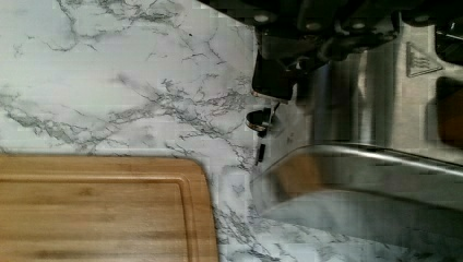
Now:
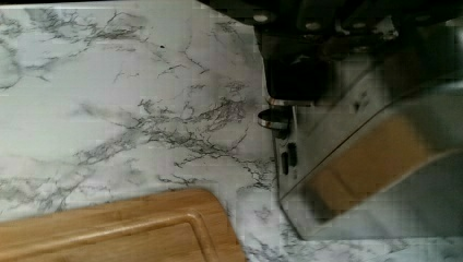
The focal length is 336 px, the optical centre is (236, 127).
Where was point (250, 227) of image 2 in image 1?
[226, 197]
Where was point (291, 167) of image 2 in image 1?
[258, 162]
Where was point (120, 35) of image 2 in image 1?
[158, 19]
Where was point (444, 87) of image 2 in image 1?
[331, 149]
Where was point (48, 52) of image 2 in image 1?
[99, 25]
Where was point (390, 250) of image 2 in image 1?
[332, 240]
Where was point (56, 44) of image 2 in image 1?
[106, 18]
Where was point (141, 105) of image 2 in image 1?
[164, 83]
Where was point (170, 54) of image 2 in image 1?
[196, 42]
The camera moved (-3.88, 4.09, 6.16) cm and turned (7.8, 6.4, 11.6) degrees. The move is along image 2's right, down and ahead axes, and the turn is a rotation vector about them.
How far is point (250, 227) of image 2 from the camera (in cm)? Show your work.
Match in image 1: (226, 197)
Lens distortion: small
With the camera's turn undone = (226, 197) rotated by (-7.8, -6.4, -11.6) degrees = (207, 251)
Parallax in x = 207 - 250 = -43 px
Pixels from centre = 207 - 236 = -29 px
Depth = (focal length * move right - pixels from centre * move ahead) / parallax = (336 * (-3.88) - (-29) * 6.16) / (-43) = (-1303.68 - (-178.64)) / (-43) = -1125.04 / (-43) = 26.2 cm
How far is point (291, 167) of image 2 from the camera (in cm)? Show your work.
Match in image 1: (258, 162)
Lens distortion: small
With the camera's turn undone = (258, 162) rotated by (-7.8, -6.4, -11.6) degrees = (232, 207)
Parallax in x = 232 - 291 = -59 px
Pixels from centre = 232 - 236 = -4 px
Depth = (focal length * move right - pixels from centre * move ahead) / parallax = (336 * (-3.88) - (-4) * 6.16) / (-59) = (-1303.68 - (-24.64)) / (-59) = -1279.04 / (-59) = 21.7 cm
